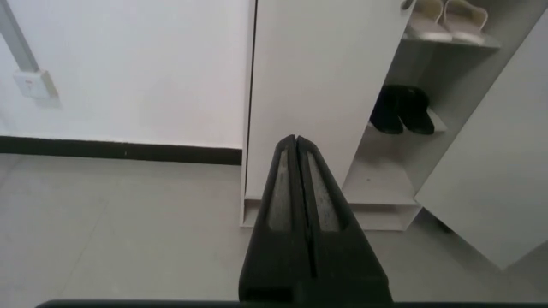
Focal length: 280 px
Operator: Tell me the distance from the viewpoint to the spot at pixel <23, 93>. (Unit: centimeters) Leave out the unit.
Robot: 75.6
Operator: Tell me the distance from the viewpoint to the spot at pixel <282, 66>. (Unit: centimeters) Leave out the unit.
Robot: 47.0
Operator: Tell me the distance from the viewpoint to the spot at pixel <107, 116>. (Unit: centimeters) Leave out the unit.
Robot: 83.8
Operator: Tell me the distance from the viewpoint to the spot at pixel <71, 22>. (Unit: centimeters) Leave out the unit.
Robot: 66.7
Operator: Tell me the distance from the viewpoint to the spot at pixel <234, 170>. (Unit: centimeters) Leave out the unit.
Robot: 95.4
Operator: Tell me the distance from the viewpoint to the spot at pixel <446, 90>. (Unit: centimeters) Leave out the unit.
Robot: 68.4
